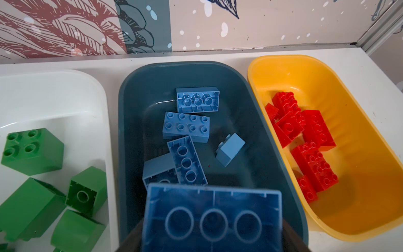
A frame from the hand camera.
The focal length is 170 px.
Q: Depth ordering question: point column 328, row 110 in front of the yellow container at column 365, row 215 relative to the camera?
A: No
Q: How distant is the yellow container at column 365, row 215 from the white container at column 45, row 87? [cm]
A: My estimate is 41.5 centimeters.
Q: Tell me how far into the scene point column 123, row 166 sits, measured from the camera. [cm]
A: Its depth is about 16.2 centimeters.
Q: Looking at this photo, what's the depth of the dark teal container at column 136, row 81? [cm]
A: Its depth is about 21.9 centimeters.
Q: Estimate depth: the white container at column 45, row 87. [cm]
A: Maybe 21.0 centimeters.
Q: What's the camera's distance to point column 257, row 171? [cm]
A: Somewhere near 22.0 centimeters.
